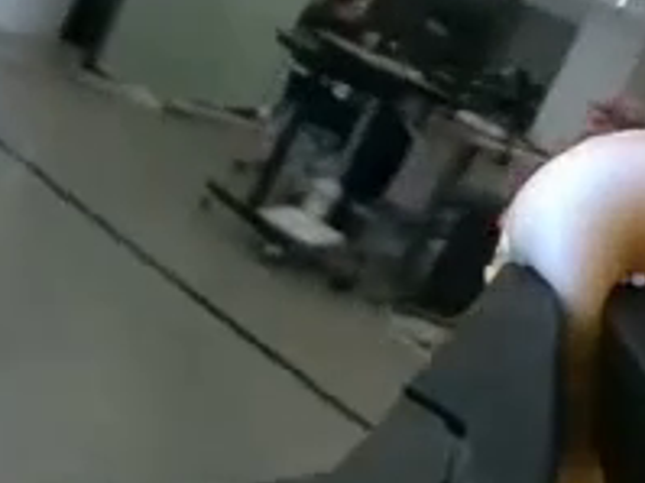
Where along the depth axis is the spot at (465,183), counting from the camera, in m? Digits only. 4.77
Where along the depth axis is the spot at (461,43), counting from the camera, in m? Digits only. 5.20
Where along the depth axis is the spot at (173,59), counting from the camera, in m? Digits only. 5.85
